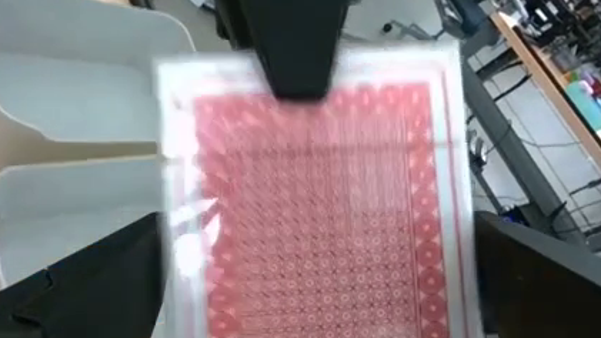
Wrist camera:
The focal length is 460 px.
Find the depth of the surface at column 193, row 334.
3.7 in
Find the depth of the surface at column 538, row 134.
116.5 in
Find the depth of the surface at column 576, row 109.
83.2 in
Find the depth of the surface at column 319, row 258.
3.8 in
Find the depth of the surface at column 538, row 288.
3.3 in
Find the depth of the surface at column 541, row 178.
82.6 in
